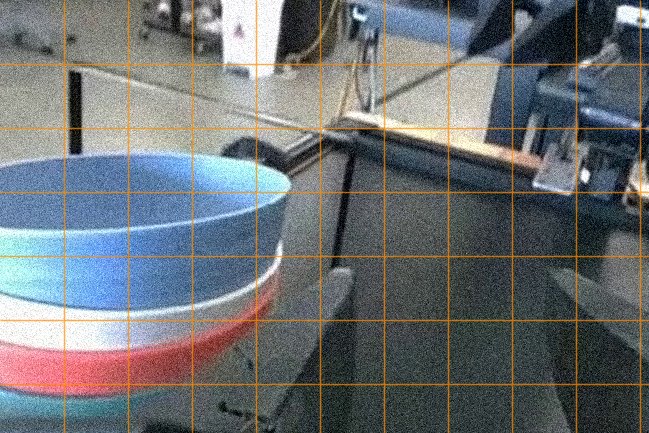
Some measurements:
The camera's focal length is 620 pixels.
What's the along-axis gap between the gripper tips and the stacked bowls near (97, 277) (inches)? 3.7 inches
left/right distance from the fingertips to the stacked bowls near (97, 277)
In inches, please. 4.6 inches to the left
